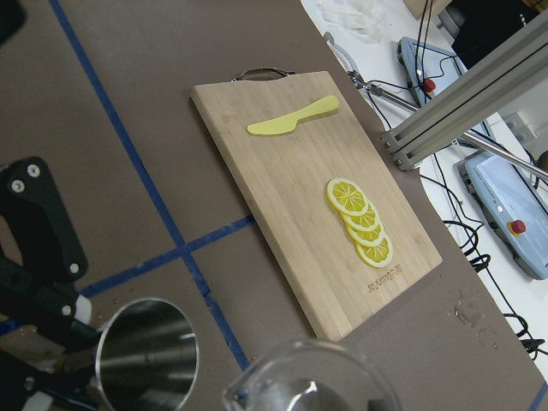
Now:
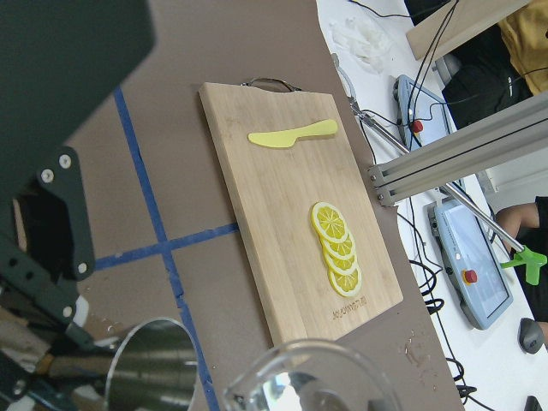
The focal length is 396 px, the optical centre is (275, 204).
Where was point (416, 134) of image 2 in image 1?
[430, 93]
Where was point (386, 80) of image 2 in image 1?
[388, 46]
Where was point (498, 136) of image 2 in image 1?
[505, 70]
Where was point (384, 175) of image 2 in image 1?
[398, 140]
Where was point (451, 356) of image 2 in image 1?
[511, 311]
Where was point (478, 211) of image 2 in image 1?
[513, 158]
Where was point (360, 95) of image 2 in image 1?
[362, 67]
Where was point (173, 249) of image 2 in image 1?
[192, 251]
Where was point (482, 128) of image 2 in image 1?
[486, 66]
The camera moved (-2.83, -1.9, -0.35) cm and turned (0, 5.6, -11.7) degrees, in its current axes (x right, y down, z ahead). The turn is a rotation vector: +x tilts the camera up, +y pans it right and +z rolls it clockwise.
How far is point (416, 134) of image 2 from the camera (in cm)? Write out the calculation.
In image 1: (430, 93)
Lens distortion: small
With the camera's turn undone = (430, 93) rotated by (0, -5.6, 11.7) degrees = (405, 126)
Parallax in x = 405 - 416 = -11 px
Pixels from centre = 405 - 275 = 130 px
Depth = (focal length * move right - pixels from centre * move ahead) / parallax = (396 * (-2.83) - 130 * (-0.35)) / (-11) = (-1120.68 - (-45.5)) / (-11) = -1075.18 / (-11) = 97.7 cm
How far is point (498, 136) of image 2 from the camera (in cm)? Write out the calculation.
In image 1: (505, 70)
Lens distortion: small
With the camera's turn undone = (505, 70) rotated by (0, -5.6, 11.7) degrees = (477, 120)
Parallax in x = 477 - 498 = -21 px
Pixels from centre = 477 - 275 = 202 px
Depth = (focal length * move right - pixels from centre * move ahead) / parallax = (396 * (-2.83) - 202 * (-0.35)) / (-21) = (-1120.68 - (-70.7)) / (-21) = -1049.98 / (-21) = 50.0 cm
